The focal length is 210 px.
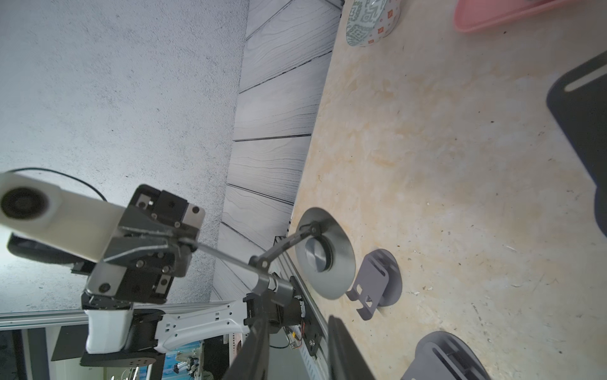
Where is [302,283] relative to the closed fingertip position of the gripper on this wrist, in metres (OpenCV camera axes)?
(0.008, 0.152, 0.474)

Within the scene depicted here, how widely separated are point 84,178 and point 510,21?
0.851 meters

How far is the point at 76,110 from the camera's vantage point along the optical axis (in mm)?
501

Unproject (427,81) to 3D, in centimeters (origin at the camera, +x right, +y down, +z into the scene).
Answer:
(18.7, -16.3, 30.9)

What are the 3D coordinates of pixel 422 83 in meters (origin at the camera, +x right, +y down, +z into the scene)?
(0.183, -0.165, 0.317)

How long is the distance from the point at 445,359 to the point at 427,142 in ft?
0.813

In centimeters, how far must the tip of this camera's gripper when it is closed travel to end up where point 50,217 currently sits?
20.1

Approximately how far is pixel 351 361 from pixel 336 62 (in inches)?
24.37

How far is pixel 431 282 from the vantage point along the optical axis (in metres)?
0.272

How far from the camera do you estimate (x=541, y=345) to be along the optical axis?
0.600 ft

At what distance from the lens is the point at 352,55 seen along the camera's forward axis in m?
0.487

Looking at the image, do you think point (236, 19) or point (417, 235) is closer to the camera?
point (417, 235)

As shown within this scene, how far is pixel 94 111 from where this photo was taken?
51.2 cm

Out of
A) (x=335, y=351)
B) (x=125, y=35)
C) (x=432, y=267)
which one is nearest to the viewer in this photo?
(x=335, y=351)

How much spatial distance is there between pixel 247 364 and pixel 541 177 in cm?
27.8

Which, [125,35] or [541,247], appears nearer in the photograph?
[541,247]

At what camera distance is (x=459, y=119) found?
0.264m

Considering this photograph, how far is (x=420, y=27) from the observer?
0.329 metres

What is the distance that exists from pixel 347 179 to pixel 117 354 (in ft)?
1.748

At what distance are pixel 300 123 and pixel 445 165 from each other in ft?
1.572

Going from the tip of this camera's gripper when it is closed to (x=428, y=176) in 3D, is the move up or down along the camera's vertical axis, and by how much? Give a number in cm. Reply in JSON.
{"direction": "up", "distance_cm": 8.3}

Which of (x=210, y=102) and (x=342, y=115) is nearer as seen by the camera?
(x=342, y=115)

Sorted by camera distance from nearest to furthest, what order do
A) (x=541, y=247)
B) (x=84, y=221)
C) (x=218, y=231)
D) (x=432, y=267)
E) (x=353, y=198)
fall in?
(x=84, y=221) → (x=541, y=247) → (x=432, y=267) → (x=353, y=198) → (x=218, y=231)

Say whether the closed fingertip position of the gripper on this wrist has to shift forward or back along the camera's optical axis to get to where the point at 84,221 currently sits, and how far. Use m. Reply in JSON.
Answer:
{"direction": "forward", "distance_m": 0.066}

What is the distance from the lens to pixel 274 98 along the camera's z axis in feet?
2.067

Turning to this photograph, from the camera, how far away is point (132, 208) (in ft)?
0.502

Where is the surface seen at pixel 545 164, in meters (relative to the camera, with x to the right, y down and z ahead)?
(0.223, -0.032, 0.192)
